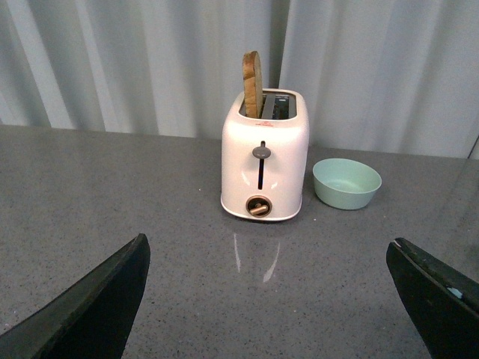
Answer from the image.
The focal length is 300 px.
Input: left or right: which way does the mint-green bowl at (346, 183) go to reach the white toaster?
Output: left
Input: Is the mint-green bowl at (346, 183) narrower than a width of 48 mm? Return a boolean.
Output: false
Input: Which way, closer to the camera or farther from it, must the mint-green bowl at (346, 183) be carried to arrive at the white toaster?
Output: closer
Input: Is the gripper opening of 70 mm too narrow to fit around the white toaster? Return a boolean.
Output: true
